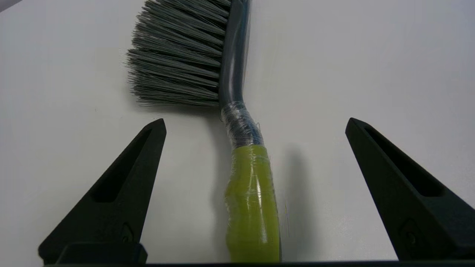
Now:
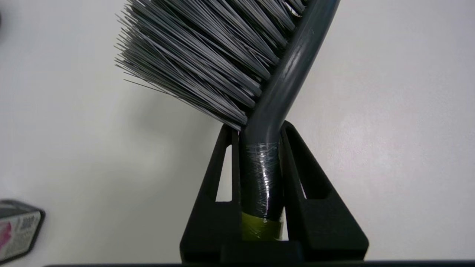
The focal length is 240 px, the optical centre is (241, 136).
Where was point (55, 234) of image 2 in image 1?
out of view
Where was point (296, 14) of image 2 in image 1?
moved
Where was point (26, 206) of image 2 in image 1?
out of view
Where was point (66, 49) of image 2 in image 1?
[1, 176]
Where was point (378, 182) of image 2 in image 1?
out of view
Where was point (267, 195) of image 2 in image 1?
moved
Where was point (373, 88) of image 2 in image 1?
out of view
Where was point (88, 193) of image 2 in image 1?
out of view
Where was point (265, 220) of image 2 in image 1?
moved
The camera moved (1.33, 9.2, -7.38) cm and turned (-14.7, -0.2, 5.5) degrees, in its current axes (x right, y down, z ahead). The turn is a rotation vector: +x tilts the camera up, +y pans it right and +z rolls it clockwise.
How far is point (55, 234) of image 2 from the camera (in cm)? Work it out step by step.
Match in image 1: out of view, so can't triangulate
Estimated depth ≈ 21.6 cm
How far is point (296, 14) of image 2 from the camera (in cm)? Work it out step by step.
Match in image 1: it moved, so can't triangulate
Estimated depth ≈ 11.0 cm
